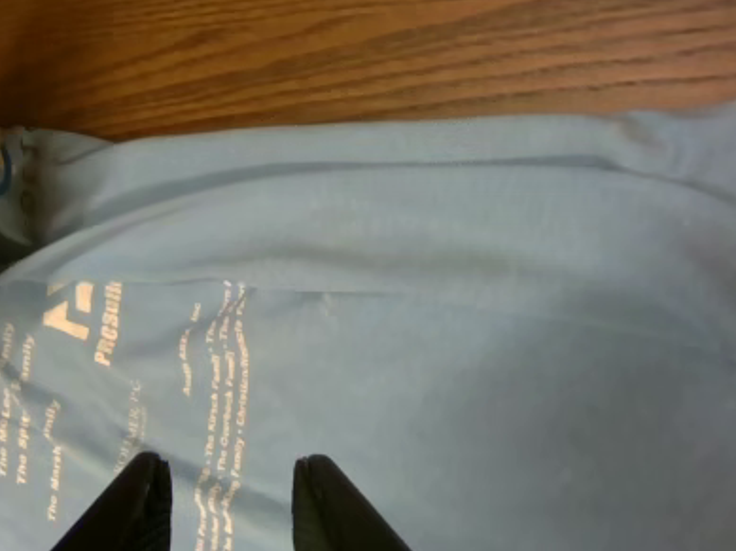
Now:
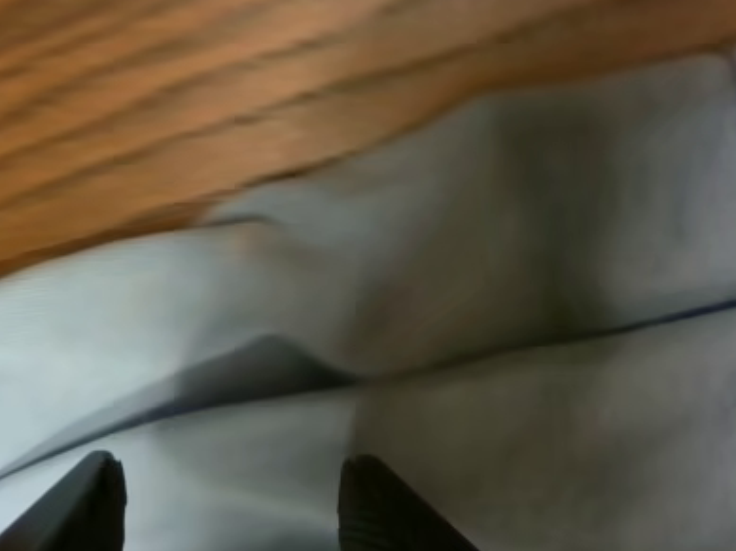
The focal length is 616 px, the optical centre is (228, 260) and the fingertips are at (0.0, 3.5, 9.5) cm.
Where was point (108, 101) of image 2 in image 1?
[525, 66]
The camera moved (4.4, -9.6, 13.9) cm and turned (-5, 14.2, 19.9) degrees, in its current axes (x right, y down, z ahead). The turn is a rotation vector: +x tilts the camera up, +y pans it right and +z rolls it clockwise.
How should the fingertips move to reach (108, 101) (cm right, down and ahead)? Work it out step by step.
Same point in image 1: (525, 66)
Lens distortion: small
With the camera's turn undone = (525, 66) rotated by (5, -14.2, -19.9) degrees = (276, -40)
Disparity in x = 276 - 108 = 168 px
Pixels from centre = 276 - 228 = 48 px
Depth = (focal length * move right - pixels from centre * move ahead) / disparity = (616 * 4.4 - 48 * 13.9) / 168 = (2710.4 - 667.2) / 168 = 2043.2 / 168 = 12.2 cm
Right of the camera = (x - centre x) * depth / focal length = (108 - 228) * 12.2 / 616 = -2.4 cm
Down from the camera = (y - centre y) * depth / focal length = (101 - 260) * 12.2 / 616 = -3.1 cm
From the fingertips = (right, down, depth) - fingertips = (-2.4, -3.1, 12.2) - (0.0, 3.5, 9.5) = (-2.4, -6.6, 2.7) cm
Between the fingers? no
